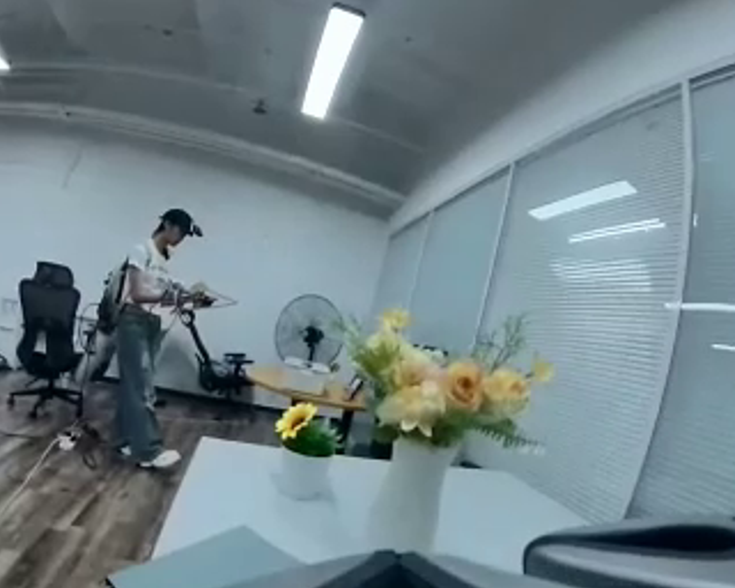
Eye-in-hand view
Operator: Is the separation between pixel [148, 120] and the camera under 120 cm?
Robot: no
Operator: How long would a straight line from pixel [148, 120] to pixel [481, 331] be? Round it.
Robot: The distance is about 348 cm.
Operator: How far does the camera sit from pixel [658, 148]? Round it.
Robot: I'd say 109 cm.
